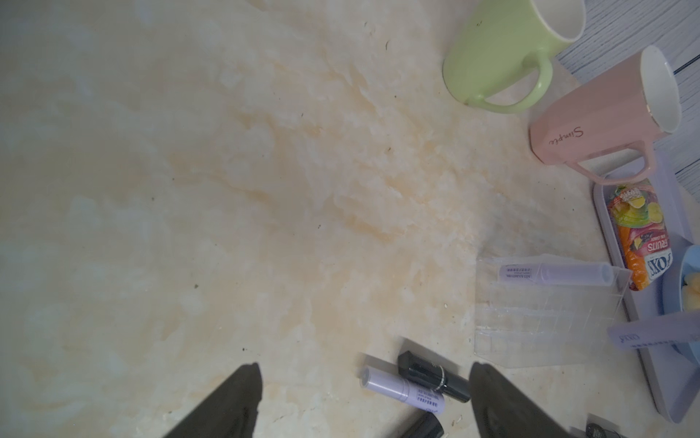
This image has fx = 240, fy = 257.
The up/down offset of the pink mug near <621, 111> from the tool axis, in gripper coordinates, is 8cm up.
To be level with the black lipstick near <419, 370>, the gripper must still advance 8cm.
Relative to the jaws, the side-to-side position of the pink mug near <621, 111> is 25cm right.
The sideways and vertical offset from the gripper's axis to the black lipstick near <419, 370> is 5cm right and 11cm down.
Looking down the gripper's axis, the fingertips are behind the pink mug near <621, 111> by 19cm.
